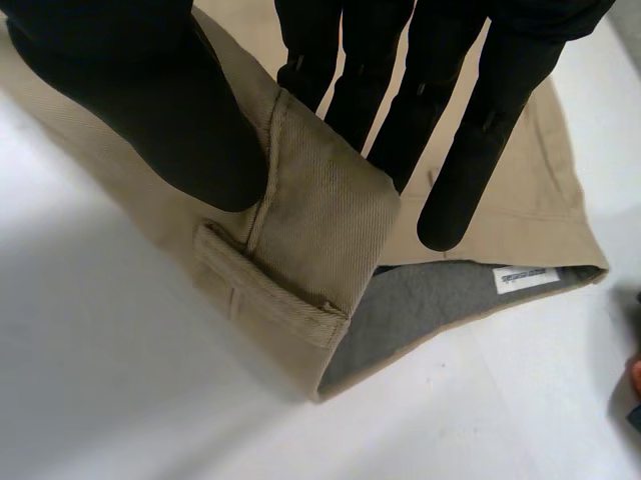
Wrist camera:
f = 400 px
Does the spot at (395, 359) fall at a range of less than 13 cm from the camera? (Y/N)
N
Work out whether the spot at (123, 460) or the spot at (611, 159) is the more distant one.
the spot at (611, 159)
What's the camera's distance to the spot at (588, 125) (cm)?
41.4 cm
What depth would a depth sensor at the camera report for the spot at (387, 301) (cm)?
21.5 cm
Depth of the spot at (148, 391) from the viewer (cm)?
15.2 cm
